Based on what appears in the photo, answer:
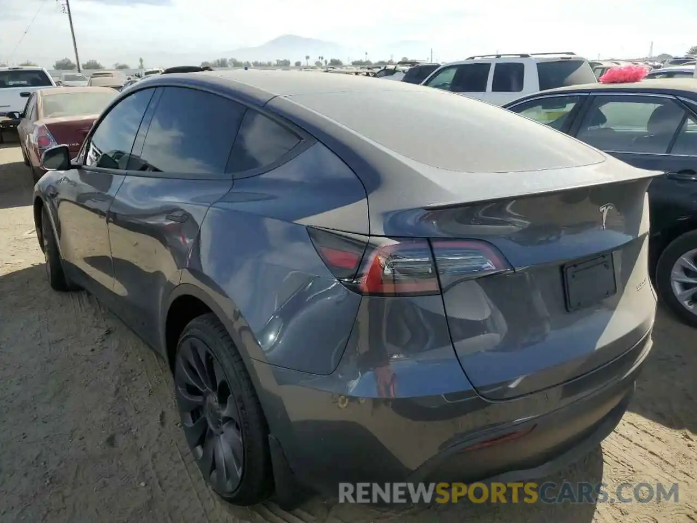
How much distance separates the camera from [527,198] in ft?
5.75

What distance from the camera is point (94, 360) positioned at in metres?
3.53

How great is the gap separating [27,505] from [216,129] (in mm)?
1800

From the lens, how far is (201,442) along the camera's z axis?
2.45 m

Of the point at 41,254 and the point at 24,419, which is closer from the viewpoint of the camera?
the point at 24,419

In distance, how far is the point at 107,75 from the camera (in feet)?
96.8

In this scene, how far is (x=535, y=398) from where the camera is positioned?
1751mm

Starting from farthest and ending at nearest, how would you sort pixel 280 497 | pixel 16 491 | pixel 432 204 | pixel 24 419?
pixel 24 419 → pixel 16 491 → pixel 280 497 → pixel 432 204

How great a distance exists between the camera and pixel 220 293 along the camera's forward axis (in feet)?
6.76

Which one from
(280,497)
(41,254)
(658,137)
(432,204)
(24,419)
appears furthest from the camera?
(41,254)

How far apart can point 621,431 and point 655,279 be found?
1680 millimetres

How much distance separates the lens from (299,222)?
1.84 meters

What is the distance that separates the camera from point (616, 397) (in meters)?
2.05

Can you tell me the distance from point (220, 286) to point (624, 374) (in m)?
1.51

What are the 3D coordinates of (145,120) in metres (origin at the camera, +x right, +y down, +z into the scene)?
(-1.09, -0.76, 3.01)

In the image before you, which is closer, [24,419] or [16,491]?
[16,491]

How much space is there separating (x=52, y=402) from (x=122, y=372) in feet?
1.36

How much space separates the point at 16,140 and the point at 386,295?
16968 mm

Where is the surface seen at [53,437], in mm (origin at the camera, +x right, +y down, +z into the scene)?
(-1473, 880, 2797)

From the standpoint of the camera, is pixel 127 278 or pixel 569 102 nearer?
pixel 127 278

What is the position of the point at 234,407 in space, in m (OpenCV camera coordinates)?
(-0.43, 0.54, 2.09)

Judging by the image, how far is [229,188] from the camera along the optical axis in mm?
2221

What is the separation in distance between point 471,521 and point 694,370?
1.91m
